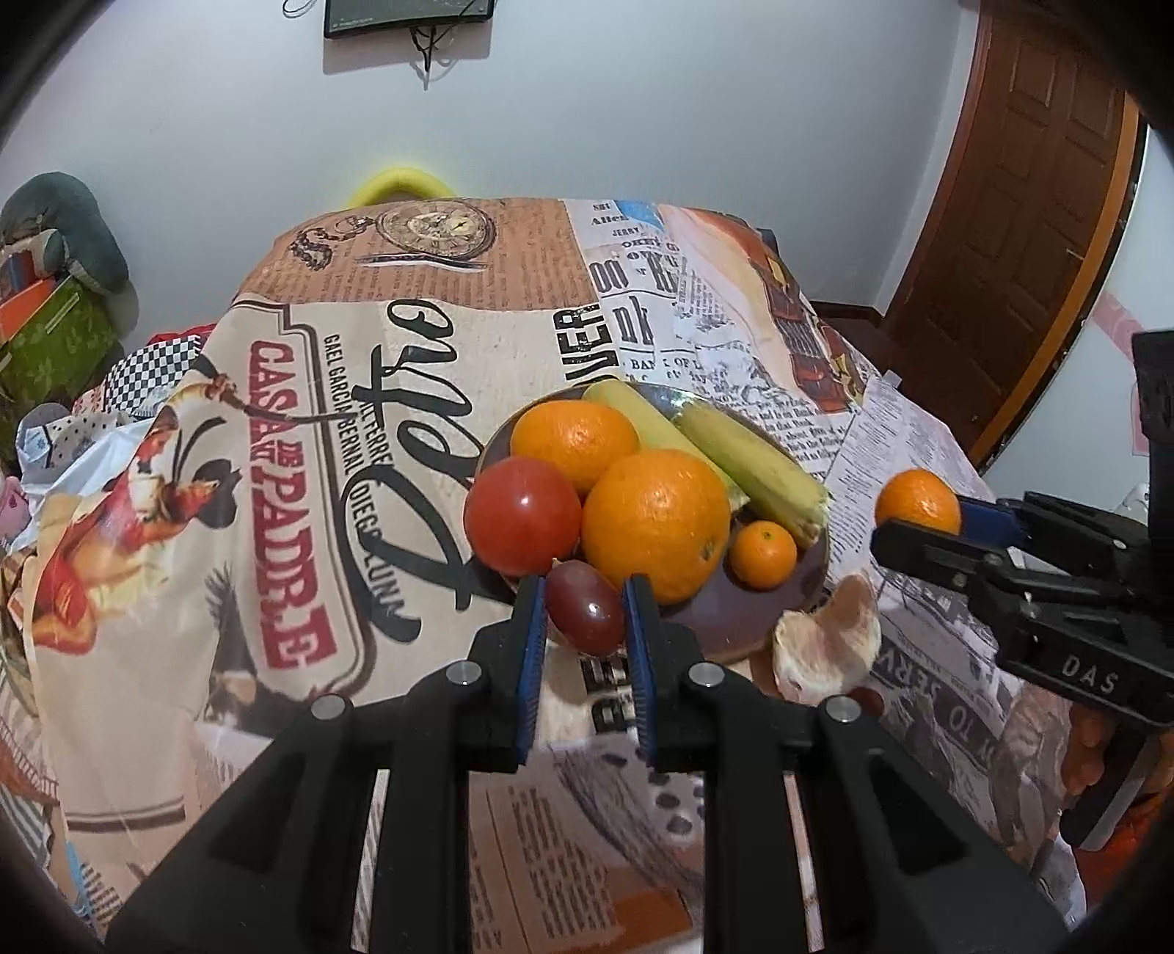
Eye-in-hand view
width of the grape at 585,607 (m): 0.02
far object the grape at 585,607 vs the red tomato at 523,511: red tomato
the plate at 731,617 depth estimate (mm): 196
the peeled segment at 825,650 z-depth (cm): 17
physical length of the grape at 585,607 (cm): 3
